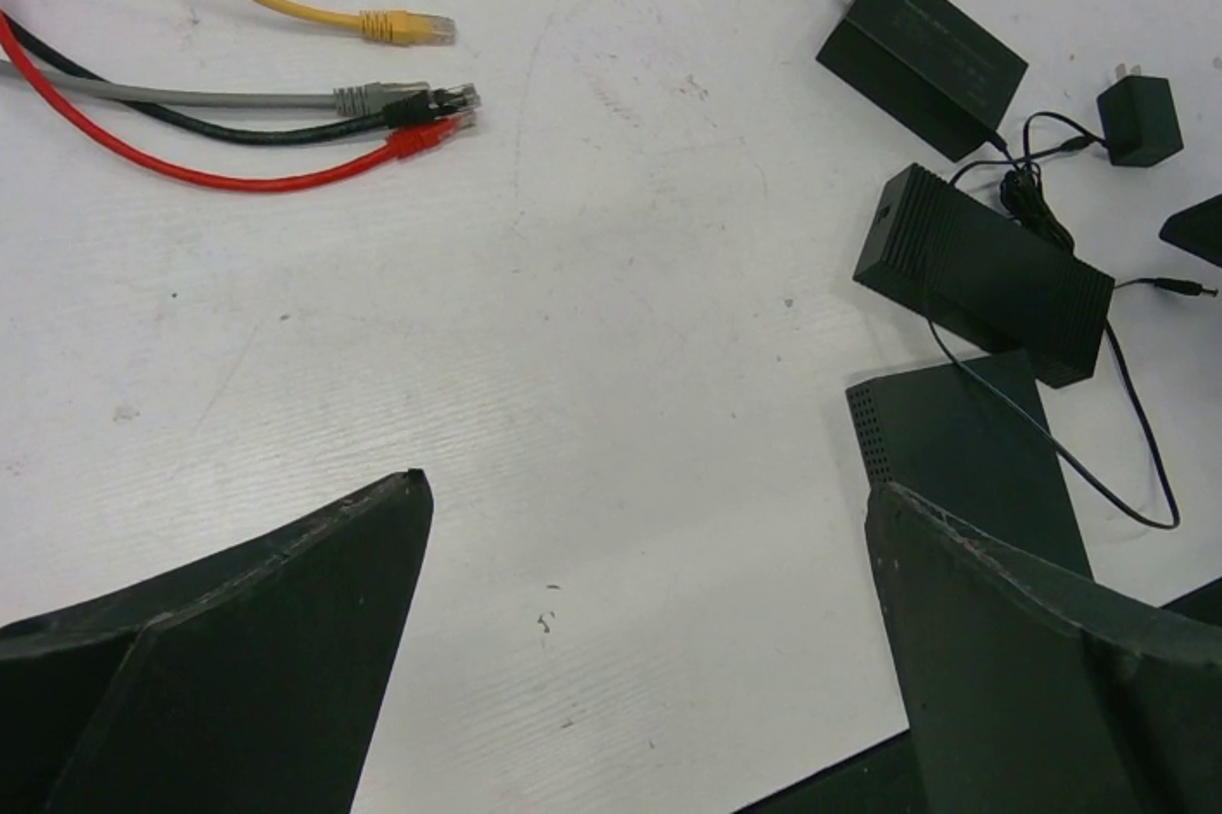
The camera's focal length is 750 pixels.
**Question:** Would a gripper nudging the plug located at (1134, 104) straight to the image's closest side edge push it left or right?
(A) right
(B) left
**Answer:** A

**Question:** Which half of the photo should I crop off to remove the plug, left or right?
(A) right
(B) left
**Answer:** A

